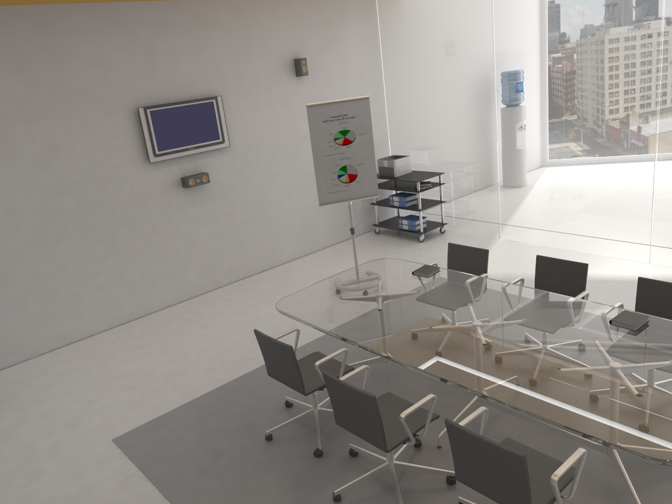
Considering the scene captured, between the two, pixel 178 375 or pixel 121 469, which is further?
pixel 178 375

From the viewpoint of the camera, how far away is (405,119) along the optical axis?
8.30m

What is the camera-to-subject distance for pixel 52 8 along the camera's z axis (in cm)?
548

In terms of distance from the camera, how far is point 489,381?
10.3ft

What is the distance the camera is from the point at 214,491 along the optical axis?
143 inches

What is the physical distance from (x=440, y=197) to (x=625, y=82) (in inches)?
114

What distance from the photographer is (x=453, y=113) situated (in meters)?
7.64

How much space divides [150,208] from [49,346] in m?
1.76

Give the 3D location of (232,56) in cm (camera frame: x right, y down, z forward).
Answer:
(-120, -227, 678)

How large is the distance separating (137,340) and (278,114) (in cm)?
325

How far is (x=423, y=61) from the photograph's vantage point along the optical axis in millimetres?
7761

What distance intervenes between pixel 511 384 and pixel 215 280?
469 centimetres

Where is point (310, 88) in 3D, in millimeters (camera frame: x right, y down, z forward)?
(-338, -2124, 7580)

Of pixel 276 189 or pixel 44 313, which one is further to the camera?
pixel 276 189

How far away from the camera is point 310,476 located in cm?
367

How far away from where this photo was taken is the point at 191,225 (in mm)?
6781

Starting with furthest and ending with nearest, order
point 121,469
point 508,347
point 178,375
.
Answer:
point 178,375, point 121,469, point 508,347

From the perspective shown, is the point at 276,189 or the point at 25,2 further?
the point at 276,189

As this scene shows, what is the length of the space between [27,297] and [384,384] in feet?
12.0

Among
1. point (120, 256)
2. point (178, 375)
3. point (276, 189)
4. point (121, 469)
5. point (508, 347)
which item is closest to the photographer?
point (508, 347)

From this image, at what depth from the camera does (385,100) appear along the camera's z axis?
8.48 meters

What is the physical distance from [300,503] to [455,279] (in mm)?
2052

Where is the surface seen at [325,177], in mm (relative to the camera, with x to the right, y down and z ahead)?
(-113, -778, 6078)
